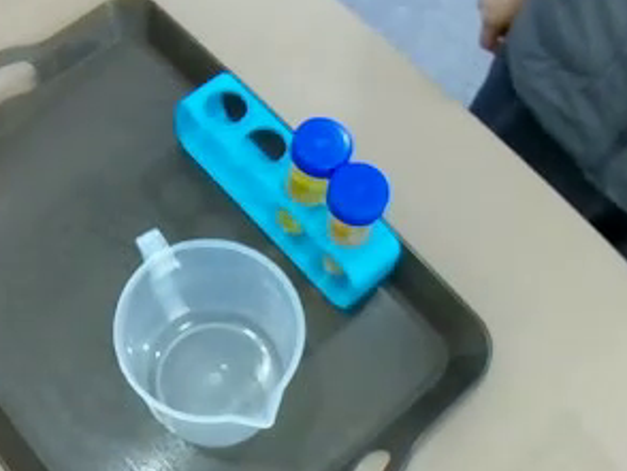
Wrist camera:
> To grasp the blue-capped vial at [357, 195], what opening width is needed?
3.2 cm.
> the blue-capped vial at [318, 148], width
2.9 cm.
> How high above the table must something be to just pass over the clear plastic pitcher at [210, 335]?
11.3 cm.
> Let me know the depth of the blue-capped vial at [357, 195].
40.5 cm.
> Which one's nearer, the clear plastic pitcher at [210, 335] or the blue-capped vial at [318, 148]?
The blue-capped vial.
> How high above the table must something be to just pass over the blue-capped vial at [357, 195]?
11.9 cm.
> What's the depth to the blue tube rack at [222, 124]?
48.3 cm.
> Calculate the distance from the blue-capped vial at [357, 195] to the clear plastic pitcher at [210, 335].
14.5 cm.
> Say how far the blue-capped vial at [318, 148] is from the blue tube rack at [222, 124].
9.2 cm.
